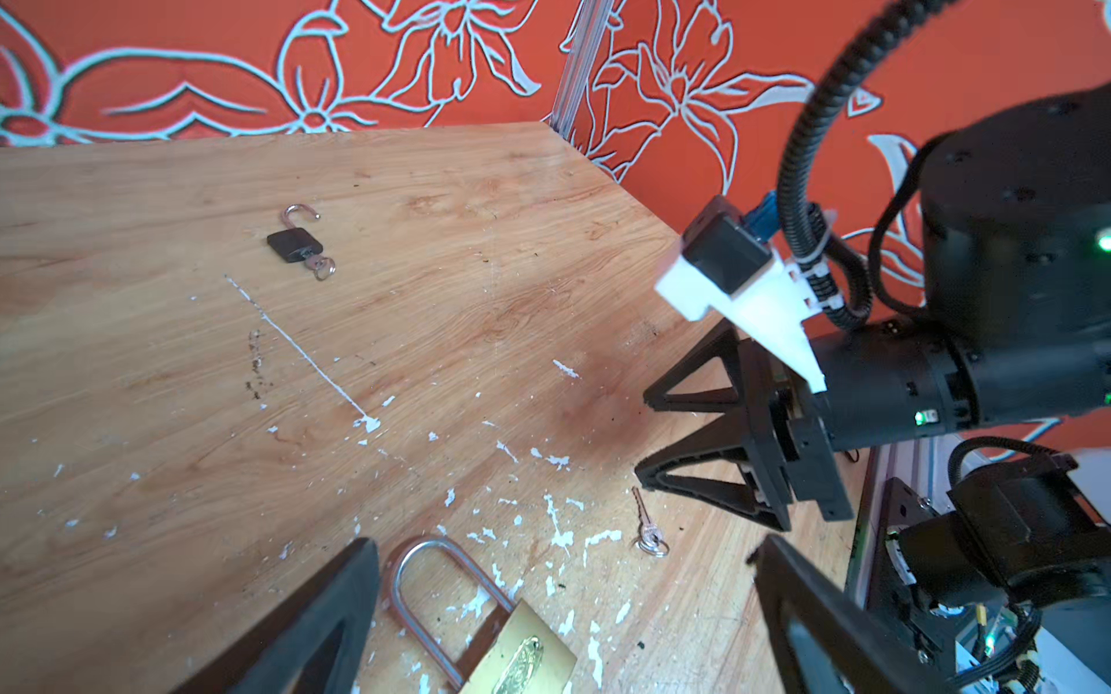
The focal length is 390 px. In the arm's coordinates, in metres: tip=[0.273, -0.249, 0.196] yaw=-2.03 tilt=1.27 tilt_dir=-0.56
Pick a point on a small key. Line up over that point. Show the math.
Small key: pixel (650, 543)
Spot straight below the gripper: (456, 668)
Error right in the image ≈ 0.134 m
Error up in the image ≈ 0.075 m
Image right, in the arm's axes = (cos(yaw), sin(yaw)) = (cos(-2.03), sin(-2.03)) = (-0.443, -0.896)
Image up, in the arm's axes = (-sin(yaw), cos(yaw)) = (0.896, -0.443)
Move = error right · image right + error up · image up = 0.134 · (-0.443, -0.896) + 0.075 · (0.896, -0.443) = (0.008, -0.153) m
Target = tip + move = (0.273, -0.249) + (0.008, -0.153) = (0.281, -0.402) m
Distance to move = √(0.008² + (-0.153)²) = 0.153 m
Lined up before the move (within 0.02 m)? 0.153 ≥ 0.02, so no
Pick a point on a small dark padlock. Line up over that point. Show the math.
Small dark padlock: pixel (291, 242)
Spot straight below the gripper: (456, 668)
Error right in the image ≈ -0.197 m
Error up in the image ≈ 0.271 m
Image right, in the arm's axes = (cos(yaw), sin(yaw)) = (cos(-2.03), sin(-2.03)) = (-0.443, -0.896)
Image up, in the arm's axes = (-sin(yaw), cos(yaw)) = (0.896, -0.443)
Move = error right · image right + error up · image up = -0.197 · (-0.443, -0.896) + 0.271 · (0.896, -0.443) = (0.330, 0.056) m
Target = tip + move = (0.273, -0.249) + (0.330, 0.056) = (0.603, -0.193) m
Distance to move = √(0.330² + 0.056²) = 0.335 m
Lined up before the move (within 0.02 m)? 0.335 ≥ 0.02, so no
